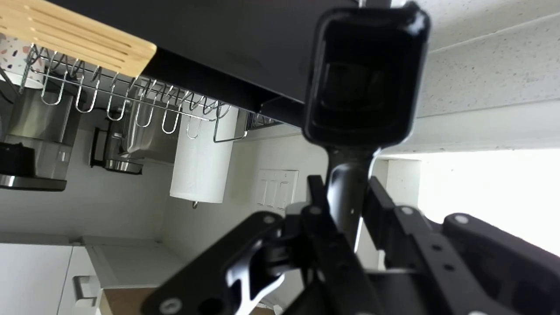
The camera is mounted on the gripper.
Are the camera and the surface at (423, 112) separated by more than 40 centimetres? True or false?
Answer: true
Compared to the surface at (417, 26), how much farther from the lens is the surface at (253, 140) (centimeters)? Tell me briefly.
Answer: That's about 82.5 centimetres.
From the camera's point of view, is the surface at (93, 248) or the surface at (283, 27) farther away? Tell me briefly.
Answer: It would be the surface at (93, 248).
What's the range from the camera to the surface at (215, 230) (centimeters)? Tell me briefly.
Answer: 103.6 centimetres, roughly.
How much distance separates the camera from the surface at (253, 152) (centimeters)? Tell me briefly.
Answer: Maybe 93.4 centimetres.
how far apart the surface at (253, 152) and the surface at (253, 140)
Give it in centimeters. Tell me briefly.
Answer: Straight line: 3.6 centimetres.
